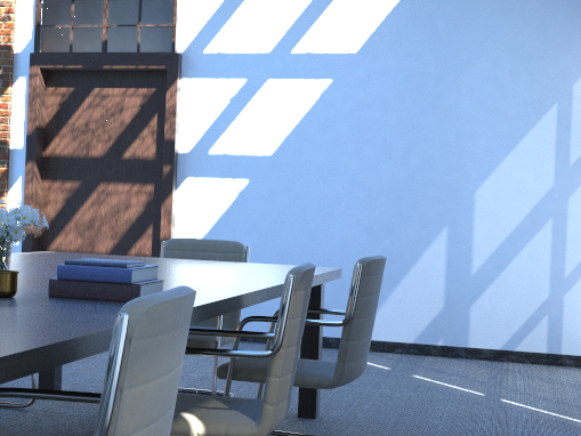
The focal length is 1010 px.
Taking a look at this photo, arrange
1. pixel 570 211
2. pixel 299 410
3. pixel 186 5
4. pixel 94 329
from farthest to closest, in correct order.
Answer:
pixel 186 5
pixel 570 211
pixel 299 410
pixel 94 329

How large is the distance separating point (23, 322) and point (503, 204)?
620cm

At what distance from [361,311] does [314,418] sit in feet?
4.10

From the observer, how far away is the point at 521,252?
318 inches

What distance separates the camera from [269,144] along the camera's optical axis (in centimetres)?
852

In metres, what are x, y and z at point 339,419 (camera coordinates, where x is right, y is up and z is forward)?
(0.26, -1.09, 5.48)

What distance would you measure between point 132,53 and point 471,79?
288cm

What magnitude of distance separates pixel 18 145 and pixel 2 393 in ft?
22.6

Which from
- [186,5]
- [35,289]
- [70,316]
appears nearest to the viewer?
[70,316]

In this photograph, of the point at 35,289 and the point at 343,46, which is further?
the point at 343,46

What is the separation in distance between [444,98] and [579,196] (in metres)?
1.30

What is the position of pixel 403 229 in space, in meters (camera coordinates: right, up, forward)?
(0.91, -0.10, 8.28)

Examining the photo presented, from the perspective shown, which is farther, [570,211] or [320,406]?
[570,211]

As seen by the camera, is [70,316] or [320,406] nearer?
[70,316]

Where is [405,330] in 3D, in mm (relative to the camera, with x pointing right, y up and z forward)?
(932, -912, 8273)

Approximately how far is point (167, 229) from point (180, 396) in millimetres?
4964

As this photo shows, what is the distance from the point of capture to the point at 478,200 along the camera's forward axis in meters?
8.15

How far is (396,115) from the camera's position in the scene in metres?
8.30

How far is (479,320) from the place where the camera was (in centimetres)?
814

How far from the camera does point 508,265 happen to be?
8100 millimetres

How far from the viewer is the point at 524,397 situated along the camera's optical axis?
21.2 feet

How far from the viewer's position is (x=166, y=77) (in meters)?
8.78

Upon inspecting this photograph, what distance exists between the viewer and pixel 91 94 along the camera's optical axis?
8.92 meters
